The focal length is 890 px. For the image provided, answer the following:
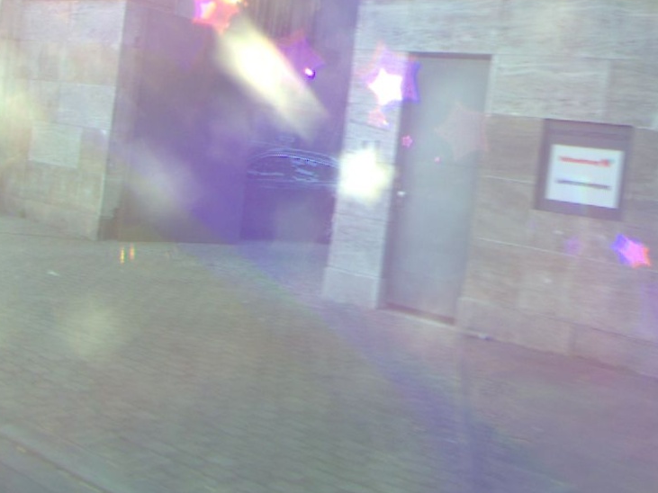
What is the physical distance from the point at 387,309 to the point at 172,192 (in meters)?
4.82

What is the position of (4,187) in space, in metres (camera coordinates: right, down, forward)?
(-4.64, -0.85, 13.79)

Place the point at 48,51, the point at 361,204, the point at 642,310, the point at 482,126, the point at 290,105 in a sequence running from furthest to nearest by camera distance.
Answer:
the point at 290,105 > the point at 48,51 > the point at 361,204 > the point at 482,126 > the point at 642,310

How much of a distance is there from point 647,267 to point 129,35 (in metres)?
7.74

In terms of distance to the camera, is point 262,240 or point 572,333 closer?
point 572,333

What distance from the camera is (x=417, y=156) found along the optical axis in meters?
8.64

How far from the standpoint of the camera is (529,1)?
25.3ft

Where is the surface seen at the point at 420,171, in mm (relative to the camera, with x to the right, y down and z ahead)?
(911, -704, 8607)

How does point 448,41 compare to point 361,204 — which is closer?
point 448,41

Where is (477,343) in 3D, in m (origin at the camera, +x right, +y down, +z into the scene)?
(1.31, 0.82, 7.73)

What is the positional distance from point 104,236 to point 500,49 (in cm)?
635

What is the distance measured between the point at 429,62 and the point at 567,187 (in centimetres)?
196

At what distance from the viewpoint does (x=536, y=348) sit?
754 cm

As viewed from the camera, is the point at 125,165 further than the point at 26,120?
No

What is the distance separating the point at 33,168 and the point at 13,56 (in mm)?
1674

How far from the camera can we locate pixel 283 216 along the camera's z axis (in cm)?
1470

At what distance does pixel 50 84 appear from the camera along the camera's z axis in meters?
13.0

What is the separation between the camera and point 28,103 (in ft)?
44.2

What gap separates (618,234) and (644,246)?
0.26m

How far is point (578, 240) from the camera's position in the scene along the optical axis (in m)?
7.33

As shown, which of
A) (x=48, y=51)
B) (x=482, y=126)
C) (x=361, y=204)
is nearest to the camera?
(x=482, y=126)

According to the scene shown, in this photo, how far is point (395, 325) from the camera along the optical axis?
325 inches

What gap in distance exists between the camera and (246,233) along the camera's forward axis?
51.4ft
